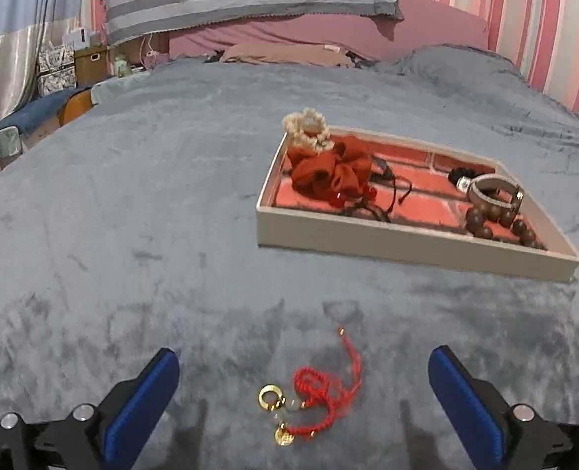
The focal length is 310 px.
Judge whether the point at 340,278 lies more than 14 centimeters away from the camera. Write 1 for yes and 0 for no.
1

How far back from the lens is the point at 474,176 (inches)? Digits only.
15.0

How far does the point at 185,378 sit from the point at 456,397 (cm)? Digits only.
13.8

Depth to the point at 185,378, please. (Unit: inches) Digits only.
6.0

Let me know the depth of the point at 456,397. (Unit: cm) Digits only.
7.8

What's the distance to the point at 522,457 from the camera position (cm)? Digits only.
4.1

